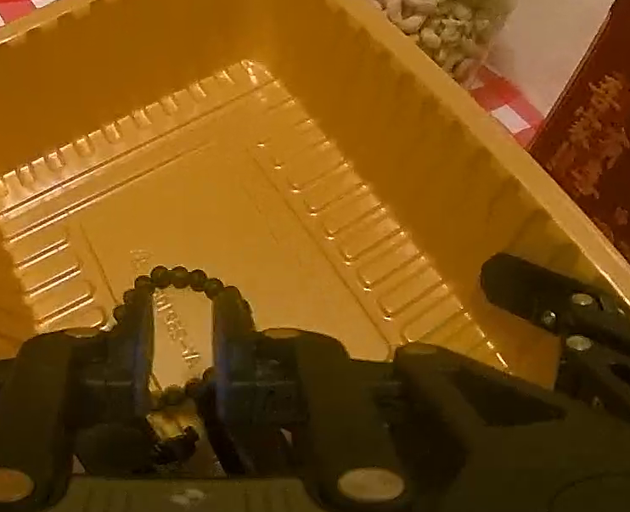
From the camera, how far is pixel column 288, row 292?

10.4 inches

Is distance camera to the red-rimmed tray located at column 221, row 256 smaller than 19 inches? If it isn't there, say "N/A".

N/A

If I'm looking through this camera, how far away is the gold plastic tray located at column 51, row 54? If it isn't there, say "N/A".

10.0 inches

